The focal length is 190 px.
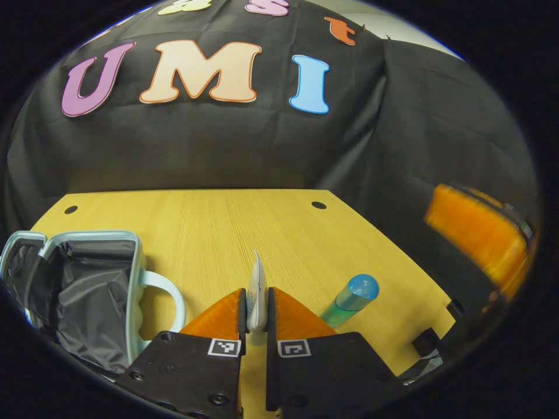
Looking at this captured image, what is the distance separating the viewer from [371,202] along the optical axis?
2.761 ft

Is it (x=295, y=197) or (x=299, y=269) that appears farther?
(x=295, y=197)

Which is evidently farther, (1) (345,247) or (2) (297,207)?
(2) (297,207)

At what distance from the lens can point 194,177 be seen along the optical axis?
58.2cm

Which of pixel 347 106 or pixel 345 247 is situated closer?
pixel 345 247

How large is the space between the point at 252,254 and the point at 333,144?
601 mm

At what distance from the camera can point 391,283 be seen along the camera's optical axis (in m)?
0.335

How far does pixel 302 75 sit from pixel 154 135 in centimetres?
53.6

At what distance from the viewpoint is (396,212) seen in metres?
0.750

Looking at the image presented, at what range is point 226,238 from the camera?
0.399 metres

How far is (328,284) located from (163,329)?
0.295 metres

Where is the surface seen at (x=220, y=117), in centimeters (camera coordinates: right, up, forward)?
(-17.2, 32.3, 48.9)

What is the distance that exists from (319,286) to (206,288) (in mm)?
202

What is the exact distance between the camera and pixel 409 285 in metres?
0.329

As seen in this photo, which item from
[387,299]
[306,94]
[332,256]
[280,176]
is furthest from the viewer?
[280,176]

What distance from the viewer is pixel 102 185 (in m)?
0.430

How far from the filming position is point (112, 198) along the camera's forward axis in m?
0.431

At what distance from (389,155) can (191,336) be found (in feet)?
2.977

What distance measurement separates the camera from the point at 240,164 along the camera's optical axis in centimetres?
61.7

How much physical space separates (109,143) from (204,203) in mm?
406

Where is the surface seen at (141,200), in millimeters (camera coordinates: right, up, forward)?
(-422, 34, 461)

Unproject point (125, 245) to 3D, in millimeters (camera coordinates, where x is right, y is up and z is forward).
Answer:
(-260, -69, 232)

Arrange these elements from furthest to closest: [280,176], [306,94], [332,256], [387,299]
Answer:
[280,176] > [306,94] > [332,256] > [387,299]
